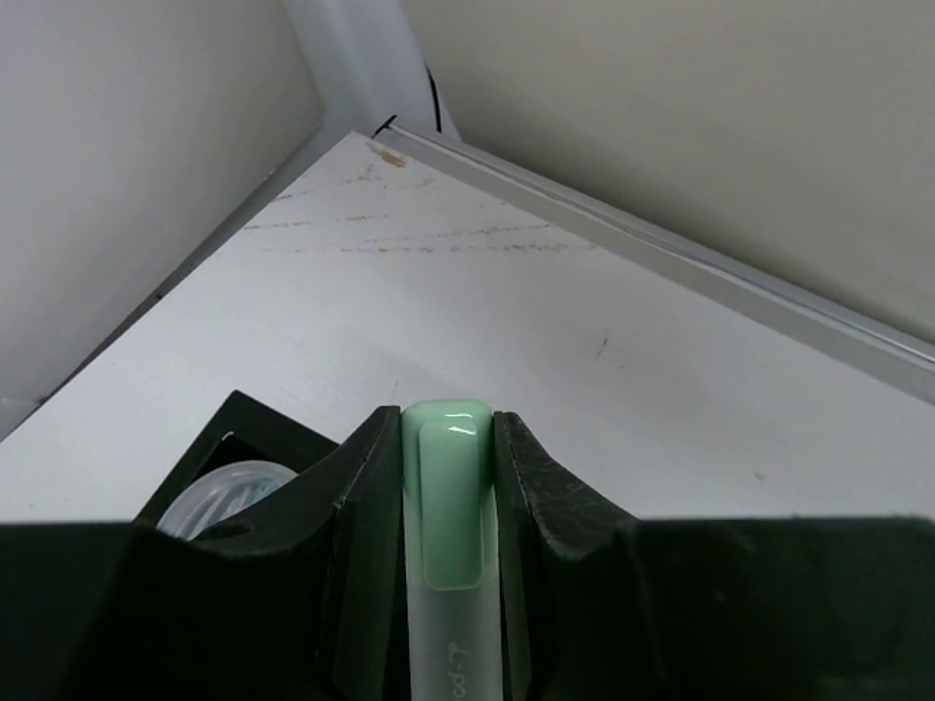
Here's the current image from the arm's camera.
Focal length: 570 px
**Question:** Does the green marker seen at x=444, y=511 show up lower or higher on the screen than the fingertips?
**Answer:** Lower.

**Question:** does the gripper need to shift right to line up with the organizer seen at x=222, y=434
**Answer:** No.

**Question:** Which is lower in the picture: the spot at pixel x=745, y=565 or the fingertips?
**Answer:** The spot at pixel x=745, y=565.

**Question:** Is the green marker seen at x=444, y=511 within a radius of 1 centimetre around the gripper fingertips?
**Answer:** No.

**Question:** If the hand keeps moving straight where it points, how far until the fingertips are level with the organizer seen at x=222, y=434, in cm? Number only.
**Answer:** 3

